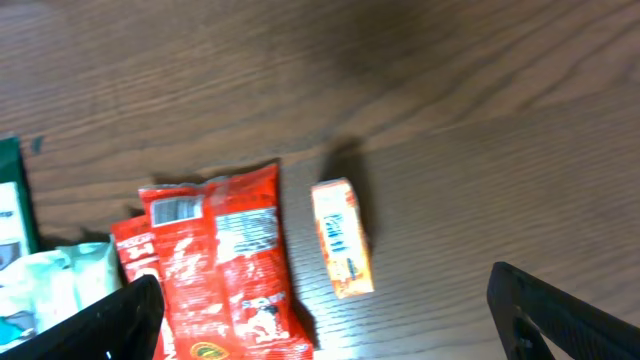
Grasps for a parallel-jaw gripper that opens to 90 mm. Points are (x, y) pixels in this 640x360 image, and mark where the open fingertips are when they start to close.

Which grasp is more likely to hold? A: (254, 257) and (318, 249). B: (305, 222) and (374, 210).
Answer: B

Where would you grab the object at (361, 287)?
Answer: [[309, 238], [377, 224]]

